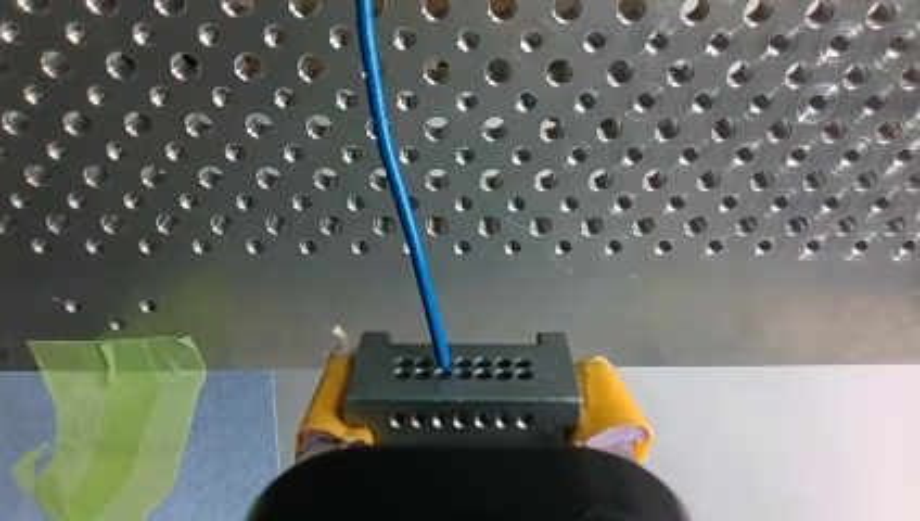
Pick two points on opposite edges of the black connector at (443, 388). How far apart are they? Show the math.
Real size ≈ 4.1 cm
Endpoints: (348, 388), (576, 388)
Apparent size = 576 - 348 = 228 px
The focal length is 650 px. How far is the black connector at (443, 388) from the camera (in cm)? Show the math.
Depth = focal length * real size / apparent size = 650 * 4.1 / 228 = 11.7 cm
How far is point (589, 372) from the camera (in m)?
0.13
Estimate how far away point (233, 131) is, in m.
0.22
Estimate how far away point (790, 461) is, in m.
0.69
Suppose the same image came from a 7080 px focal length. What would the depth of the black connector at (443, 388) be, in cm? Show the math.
Depth = focal length * real size / apparent size = 7080 * 4.1 / 228 = 127.3 cm
